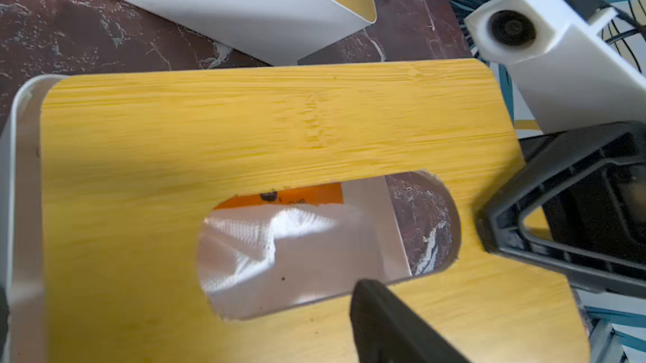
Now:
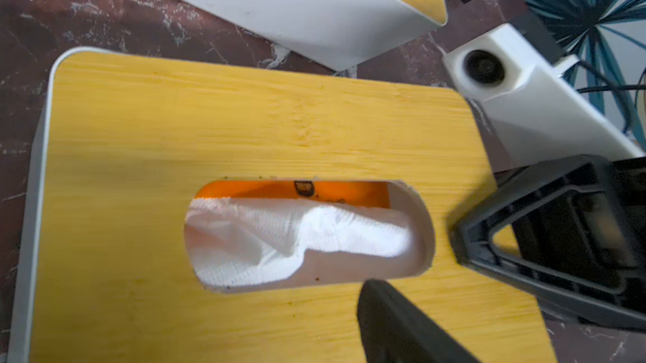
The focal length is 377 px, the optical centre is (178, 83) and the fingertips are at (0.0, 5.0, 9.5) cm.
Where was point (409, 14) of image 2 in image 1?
[341, 12]
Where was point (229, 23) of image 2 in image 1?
[170, 22]
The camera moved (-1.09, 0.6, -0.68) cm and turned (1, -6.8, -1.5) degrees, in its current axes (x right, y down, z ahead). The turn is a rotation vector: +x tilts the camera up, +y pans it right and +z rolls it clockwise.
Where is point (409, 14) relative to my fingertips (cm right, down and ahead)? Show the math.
In image 1: (341, 12)
Lens distortion: small
With the camera's turn undone = (341, 12) rotated by (-1, 6.8, 1.5) degrees = (399, 20)
Parallax in x = 399 - 409 = -10 px
Pixels from centre = 399 - 178 = 221 px
Depth = (focal length × move right - pixels from centre × move ahead) / parallax = (377 × (-1.09) - 221 × (-0.68)) / (-10) = (-410.93 - (-150.28)) / (-10) = -260.65 / (-10) = 26.1 cm
Right of the camera ≈ 16.0 cm
Down from the camera ≈ -4.5 cm
From the fingertips = (right, down, depth) - fingertips = (16.0, -4.5, 26.1) - (0.0, 5.0, 9.5) = (16.0, -9.5, 16.6) cm
Would the fingertips close on that exact spot? no
